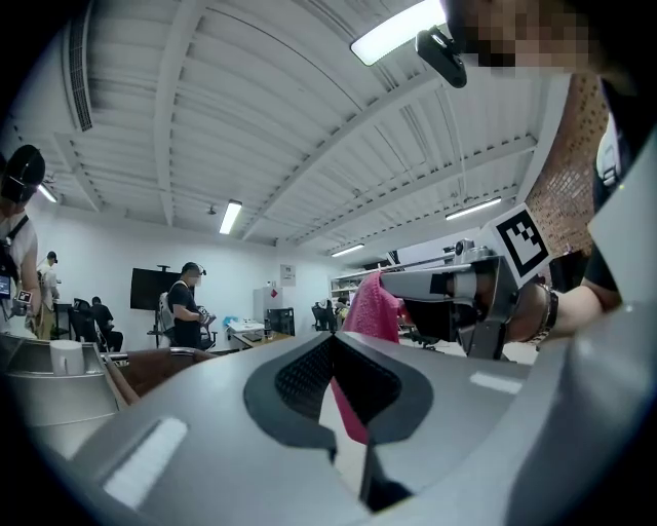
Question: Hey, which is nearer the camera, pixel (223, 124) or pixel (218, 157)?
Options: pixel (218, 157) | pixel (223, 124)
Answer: pixel (223, 124)

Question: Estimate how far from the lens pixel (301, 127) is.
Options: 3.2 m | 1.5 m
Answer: 1.5 m

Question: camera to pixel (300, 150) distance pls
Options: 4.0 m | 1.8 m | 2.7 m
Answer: 1.8 m

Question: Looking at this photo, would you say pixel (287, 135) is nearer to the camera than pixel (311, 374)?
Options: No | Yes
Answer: No

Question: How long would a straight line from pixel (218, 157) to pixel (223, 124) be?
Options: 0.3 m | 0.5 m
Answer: 0.5 m

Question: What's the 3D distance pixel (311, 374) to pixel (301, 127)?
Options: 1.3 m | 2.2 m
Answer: 2.2 m

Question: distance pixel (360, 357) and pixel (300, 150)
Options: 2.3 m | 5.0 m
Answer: 2.3 m

